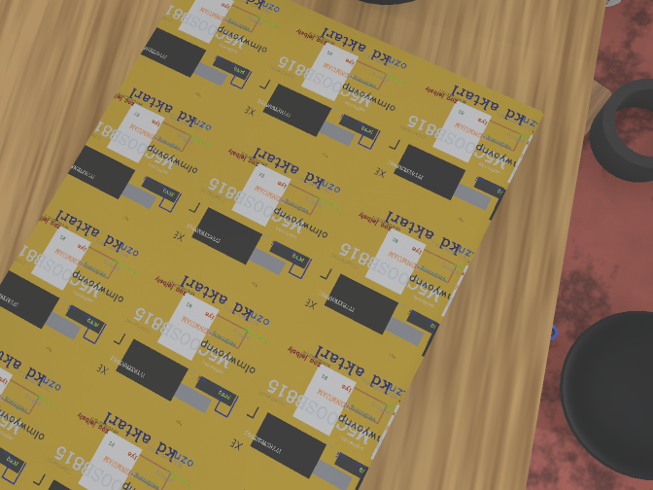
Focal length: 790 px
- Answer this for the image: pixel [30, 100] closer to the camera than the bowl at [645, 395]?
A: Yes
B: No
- A
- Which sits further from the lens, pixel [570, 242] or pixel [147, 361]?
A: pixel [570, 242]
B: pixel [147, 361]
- A
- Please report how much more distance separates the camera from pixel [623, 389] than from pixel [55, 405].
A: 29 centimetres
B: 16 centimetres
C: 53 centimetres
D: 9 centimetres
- C
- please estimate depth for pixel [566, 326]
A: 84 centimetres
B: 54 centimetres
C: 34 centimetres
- A
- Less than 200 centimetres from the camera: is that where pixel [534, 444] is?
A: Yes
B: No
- A
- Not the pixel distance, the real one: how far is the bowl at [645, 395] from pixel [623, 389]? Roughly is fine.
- 2 centimetres.
